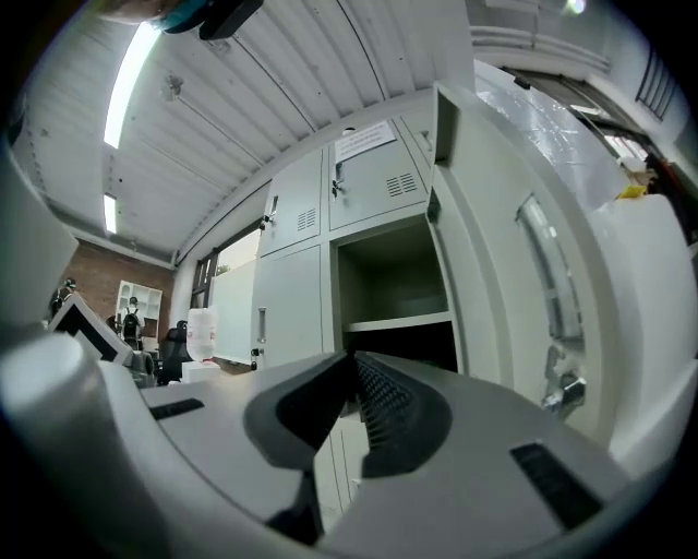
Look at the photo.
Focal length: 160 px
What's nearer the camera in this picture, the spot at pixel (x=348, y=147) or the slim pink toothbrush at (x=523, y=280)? Can't see any slim pink toothbrush
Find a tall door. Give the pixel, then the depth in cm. (x=291, y=318), 41.3 cm
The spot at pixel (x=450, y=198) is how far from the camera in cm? 18.4 cm
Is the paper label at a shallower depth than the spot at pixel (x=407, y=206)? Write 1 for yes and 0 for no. 0
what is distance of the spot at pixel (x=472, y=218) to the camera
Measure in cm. 16.2 cm
